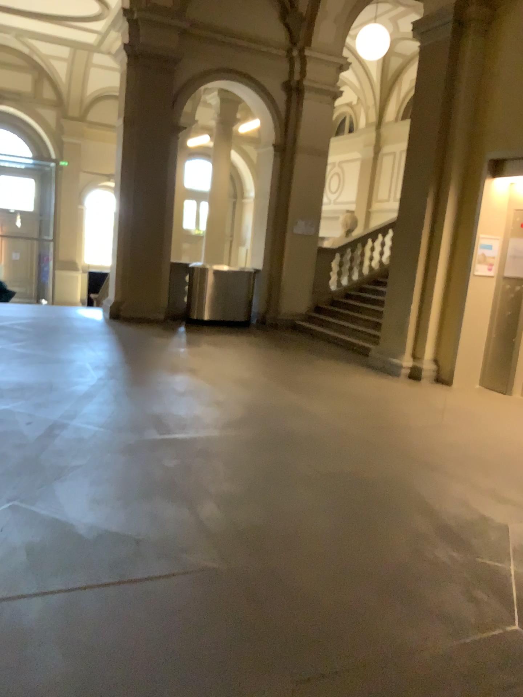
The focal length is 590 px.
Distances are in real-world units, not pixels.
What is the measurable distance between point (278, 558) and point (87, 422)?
84.9 inches

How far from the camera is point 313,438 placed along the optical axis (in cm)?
447

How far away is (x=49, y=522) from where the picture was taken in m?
2.82

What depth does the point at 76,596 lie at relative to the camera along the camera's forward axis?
7.50 ft

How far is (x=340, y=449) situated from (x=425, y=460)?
61cm

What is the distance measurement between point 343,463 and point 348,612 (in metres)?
1.69

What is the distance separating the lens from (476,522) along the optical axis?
3281 millimetres

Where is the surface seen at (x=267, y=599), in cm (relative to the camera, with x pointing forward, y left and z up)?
(238, -2, -103)

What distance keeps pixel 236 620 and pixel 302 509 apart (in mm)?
1066

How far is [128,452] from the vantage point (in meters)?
3.83

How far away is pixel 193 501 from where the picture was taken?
3.21m

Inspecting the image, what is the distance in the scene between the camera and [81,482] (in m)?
3.31

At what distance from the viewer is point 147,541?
2738 millimetres

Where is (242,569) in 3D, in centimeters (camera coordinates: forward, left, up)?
(259, 9, -98)

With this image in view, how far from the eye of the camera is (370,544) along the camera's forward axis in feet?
9.58

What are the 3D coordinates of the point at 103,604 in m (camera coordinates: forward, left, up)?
(2.25, 0.61, -0.99)
